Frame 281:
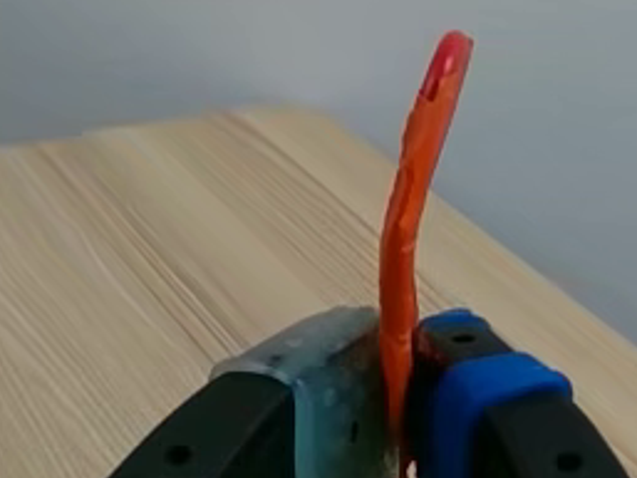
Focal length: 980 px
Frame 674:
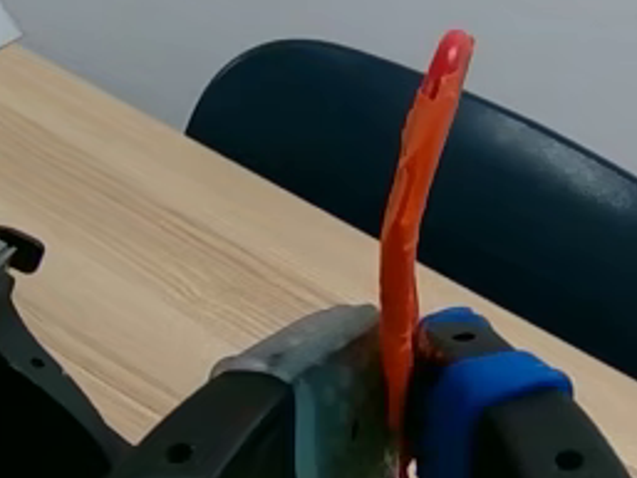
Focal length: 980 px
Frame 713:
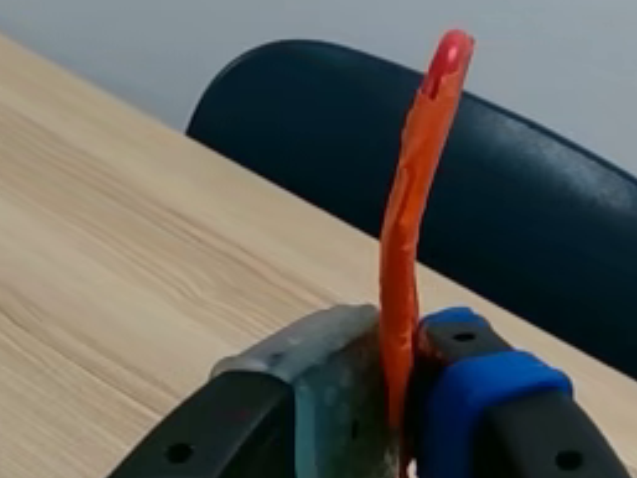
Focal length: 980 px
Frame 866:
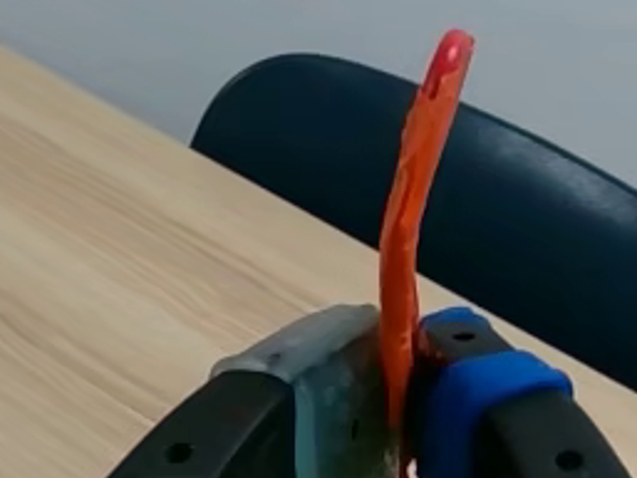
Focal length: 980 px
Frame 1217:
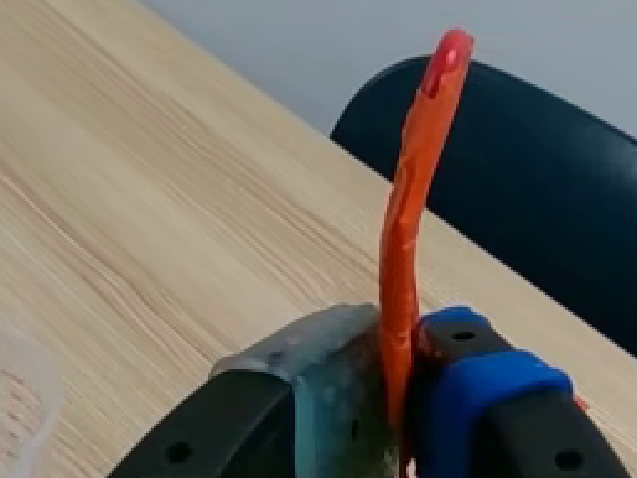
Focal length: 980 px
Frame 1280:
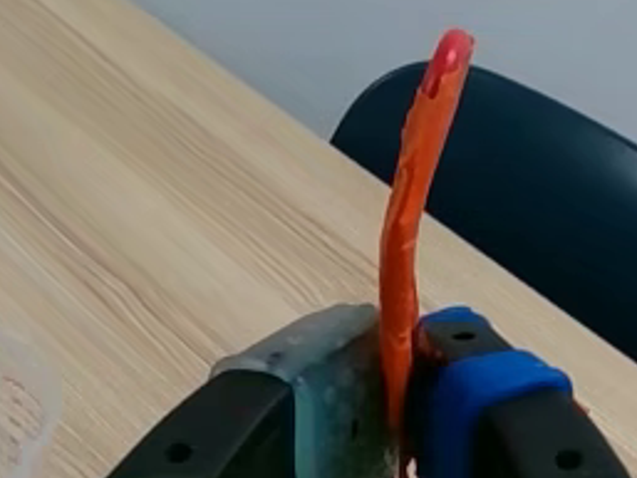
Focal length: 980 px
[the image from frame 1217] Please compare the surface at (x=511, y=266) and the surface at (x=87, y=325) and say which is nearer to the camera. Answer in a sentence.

Pretty sure it's the surface at (x=87, y=325).

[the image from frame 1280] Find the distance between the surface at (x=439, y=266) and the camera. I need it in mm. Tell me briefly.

Maybe 629 mm.

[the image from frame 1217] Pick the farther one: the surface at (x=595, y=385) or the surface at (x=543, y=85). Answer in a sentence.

The surface at (x=543, y=85) is the more distant one.

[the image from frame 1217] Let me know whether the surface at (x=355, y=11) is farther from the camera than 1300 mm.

No

